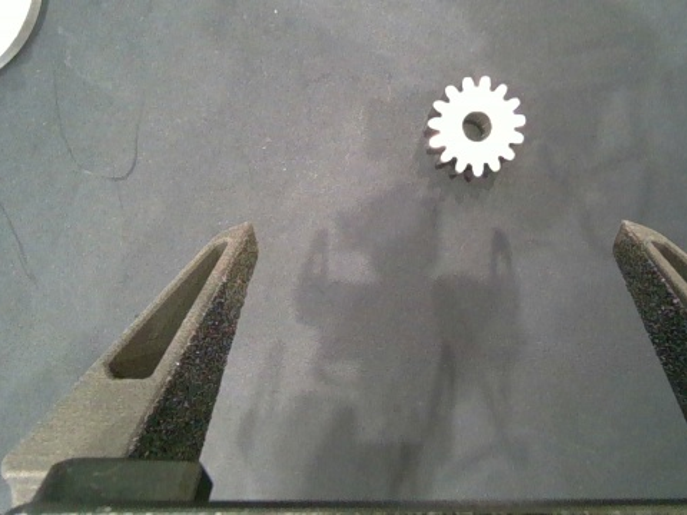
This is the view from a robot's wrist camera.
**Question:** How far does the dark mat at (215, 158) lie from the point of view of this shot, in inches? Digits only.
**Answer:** 11.0

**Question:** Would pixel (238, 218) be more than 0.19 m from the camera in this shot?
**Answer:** Yes

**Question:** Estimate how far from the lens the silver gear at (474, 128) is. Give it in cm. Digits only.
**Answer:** 25.9

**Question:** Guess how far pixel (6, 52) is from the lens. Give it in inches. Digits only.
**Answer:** 10.9

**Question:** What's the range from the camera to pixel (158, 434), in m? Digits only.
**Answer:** 0.076

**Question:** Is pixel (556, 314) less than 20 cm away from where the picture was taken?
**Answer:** No

